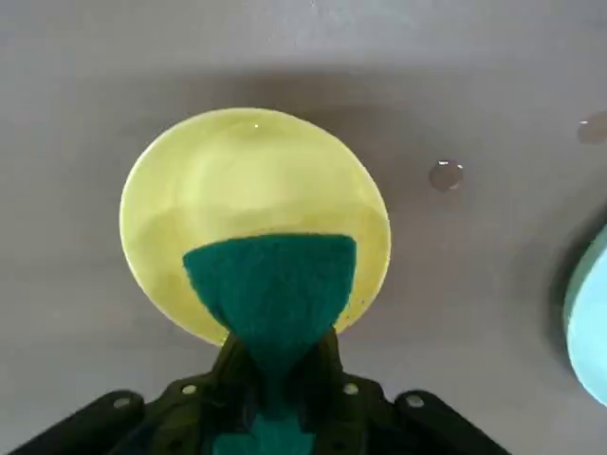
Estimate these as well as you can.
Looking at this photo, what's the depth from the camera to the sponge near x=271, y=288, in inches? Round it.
5

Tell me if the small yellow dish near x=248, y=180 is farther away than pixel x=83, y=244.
no

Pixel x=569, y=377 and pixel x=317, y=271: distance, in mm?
218

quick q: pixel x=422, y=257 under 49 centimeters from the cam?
yes

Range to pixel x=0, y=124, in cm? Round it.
19

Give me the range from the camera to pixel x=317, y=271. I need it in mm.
132

